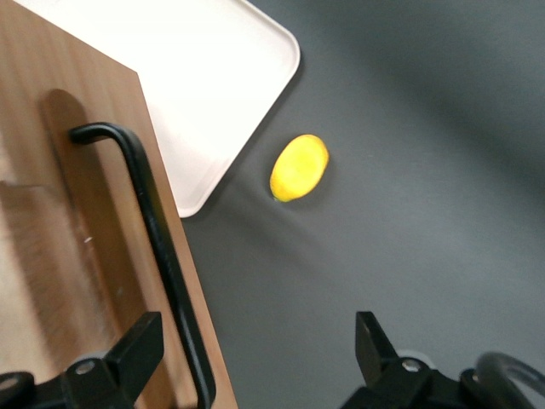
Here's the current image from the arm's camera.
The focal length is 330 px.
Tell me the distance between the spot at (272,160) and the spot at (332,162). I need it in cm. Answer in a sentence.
My estimate is 8 centimeters.
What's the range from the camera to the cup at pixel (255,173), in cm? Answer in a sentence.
I'd need a view that shows the cup, and this one doesn't.
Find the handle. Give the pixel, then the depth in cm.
(150,221), 17 centimeters
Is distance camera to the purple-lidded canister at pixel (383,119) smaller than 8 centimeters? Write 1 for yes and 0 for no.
I don't see the purple-lidded canister anywhere in the frame.
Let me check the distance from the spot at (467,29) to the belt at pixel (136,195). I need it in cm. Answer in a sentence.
I'd need a view that shows the belt, and this one doesn't.
